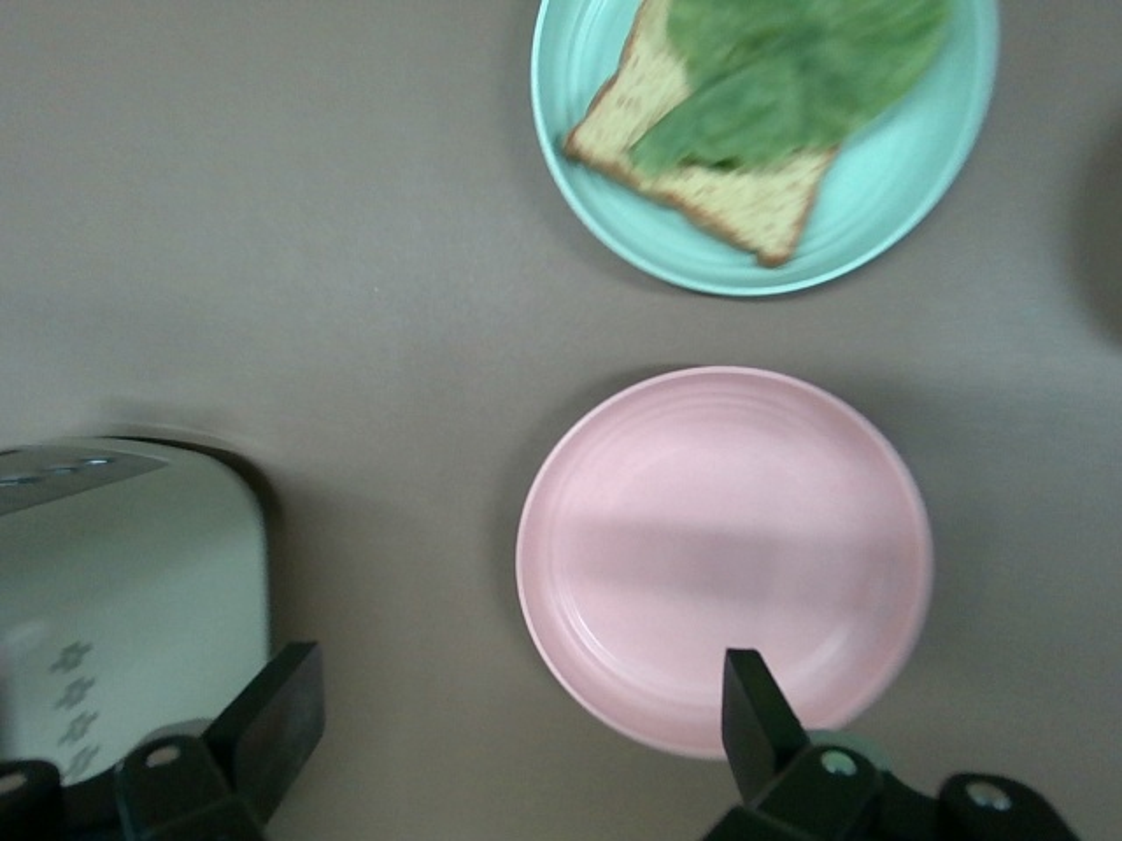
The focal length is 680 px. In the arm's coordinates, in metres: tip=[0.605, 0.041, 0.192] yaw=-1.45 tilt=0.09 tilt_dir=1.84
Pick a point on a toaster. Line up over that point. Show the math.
Toaster: pixel (114, 577)
Going straight down, the gripper lands at: (579, 511)
Gap right in the picture: about -0.168 m
Gap up in the picture: about 0.000 m
Picture right, in the arm's axes = (cos(yaw), sin(yaw)) = (cos(-1.45), sin(-1.45)) = (0.121, -0.993)
Picture up, in the arm's axes = (-sin(yaw), cos(yaw)) = (0.993, 0.121)
Move = gap right * picture right + gap up * picture up = -0.168 * (0.121, -0.993) + 0.000 * (0.993, 0.121) = (-0.020, 0.167) m
Goal = tip + move = (0.605, 0.041) + (-0.020, 0.167) = (0.585, 0.208) m
Length of the move = sqrt((-0.020)^2 + 0.167^2) = 0.168 m
Lined up before moving (within 0.02 m)? 0.168 >= 0.02, so no
